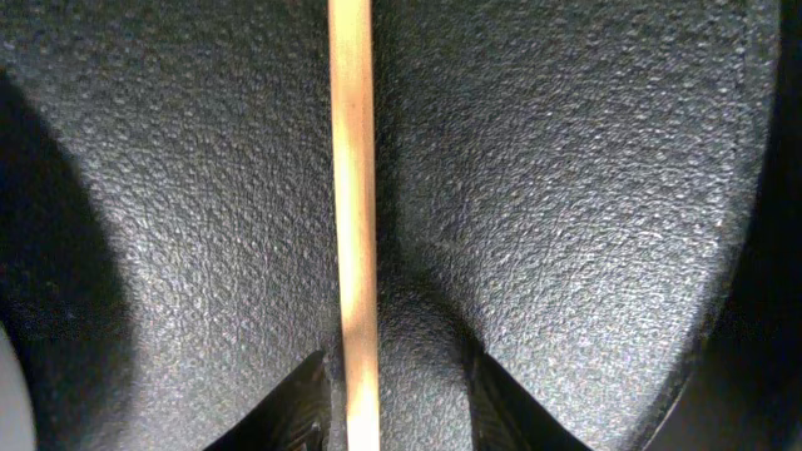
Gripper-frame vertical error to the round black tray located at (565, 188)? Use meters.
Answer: up 0.043
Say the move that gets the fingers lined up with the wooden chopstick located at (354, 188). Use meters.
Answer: left 0.008 / up 0.045
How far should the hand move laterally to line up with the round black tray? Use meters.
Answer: right 0.035
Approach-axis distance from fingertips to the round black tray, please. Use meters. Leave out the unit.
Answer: 0.008
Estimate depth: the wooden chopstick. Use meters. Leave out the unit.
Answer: 0.079
